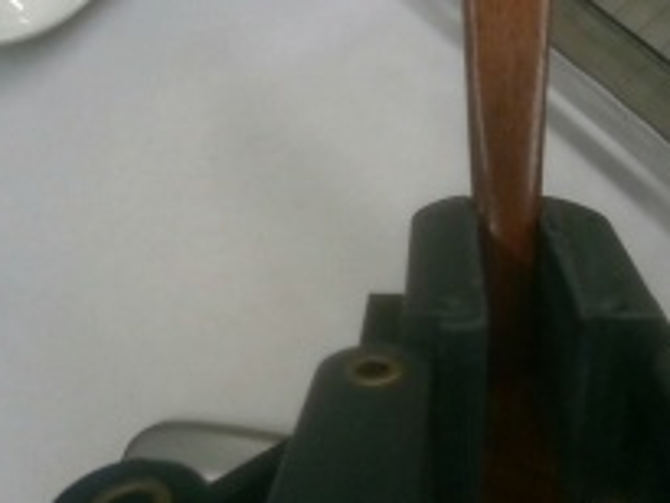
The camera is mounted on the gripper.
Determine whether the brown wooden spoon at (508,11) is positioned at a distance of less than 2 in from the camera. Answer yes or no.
No
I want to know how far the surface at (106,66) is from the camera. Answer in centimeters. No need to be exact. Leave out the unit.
25
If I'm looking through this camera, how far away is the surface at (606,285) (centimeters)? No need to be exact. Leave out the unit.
8
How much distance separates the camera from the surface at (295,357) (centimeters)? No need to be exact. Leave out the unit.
20
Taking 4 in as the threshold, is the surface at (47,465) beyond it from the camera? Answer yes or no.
Yes
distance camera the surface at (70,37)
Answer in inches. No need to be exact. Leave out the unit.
10
